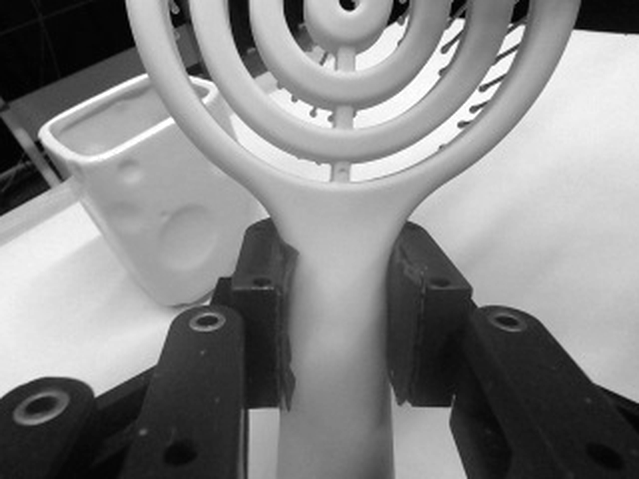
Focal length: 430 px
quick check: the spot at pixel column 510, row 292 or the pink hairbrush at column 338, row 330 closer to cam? the pink hairbrush at column 338, row 330
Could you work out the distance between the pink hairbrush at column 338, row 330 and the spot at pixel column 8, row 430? 2.3 inches
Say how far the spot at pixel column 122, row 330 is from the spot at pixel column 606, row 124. 14.3 inches
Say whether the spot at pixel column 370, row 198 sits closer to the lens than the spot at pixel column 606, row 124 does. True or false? true
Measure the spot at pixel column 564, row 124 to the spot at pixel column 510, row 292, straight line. 6.9 inches
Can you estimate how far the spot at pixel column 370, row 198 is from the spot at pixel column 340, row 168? 0.3 inches
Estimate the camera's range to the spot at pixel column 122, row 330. 10.1 inches
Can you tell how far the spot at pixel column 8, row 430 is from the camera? 2.0 inches
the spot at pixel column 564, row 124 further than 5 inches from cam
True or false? true
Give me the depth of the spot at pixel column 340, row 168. 3.4 inches
